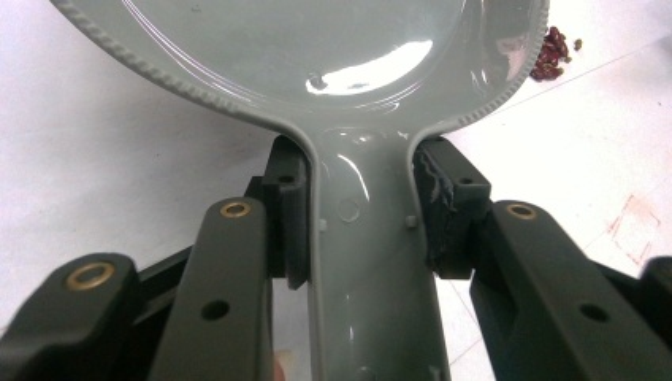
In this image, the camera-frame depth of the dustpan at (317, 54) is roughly 4.8 in.
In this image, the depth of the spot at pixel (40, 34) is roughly 5.8 in.
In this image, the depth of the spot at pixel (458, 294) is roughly 6.2 in.
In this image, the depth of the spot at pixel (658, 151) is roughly 9.5 in.
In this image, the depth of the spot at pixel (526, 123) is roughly 8.4 in.
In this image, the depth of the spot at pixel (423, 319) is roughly 3.2 in.
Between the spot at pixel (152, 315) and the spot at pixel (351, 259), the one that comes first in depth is the spot at pixel (152, 315).
